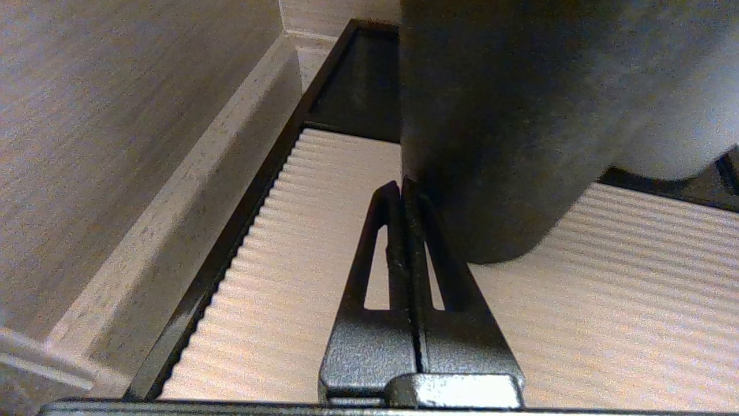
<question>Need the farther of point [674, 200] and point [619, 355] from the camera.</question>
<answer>Point [674, 200].</answer>
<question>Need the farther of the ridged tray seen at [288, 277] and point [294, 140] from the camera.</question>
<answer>Point [294, 140].</answer>
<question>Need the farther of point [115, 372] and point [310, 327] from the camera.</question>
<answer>Point [115, 372].</answer>
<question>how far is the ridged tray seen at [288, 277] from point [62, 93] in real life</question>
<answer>About 10.4 cm.</answer>
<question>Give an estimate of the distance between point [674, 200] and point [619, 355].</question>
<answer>About 7.8 cm.</answer>
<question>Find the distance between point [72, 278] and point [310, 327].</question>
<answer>About 10.4 cm.</answer>
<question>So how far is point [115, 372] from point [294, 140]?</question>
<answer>About 13.1 cm.</answer>
